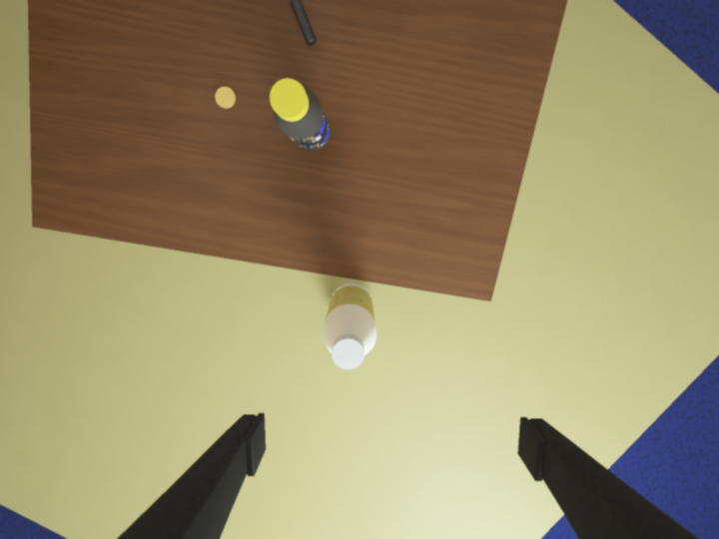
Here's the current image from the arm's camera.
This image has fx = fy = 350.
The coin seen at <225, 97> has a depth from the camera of 42.2 cm.
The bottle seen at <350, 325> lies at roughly 34.4 cm from the camera.
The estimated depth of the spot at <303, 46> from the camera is 41.3 cm.
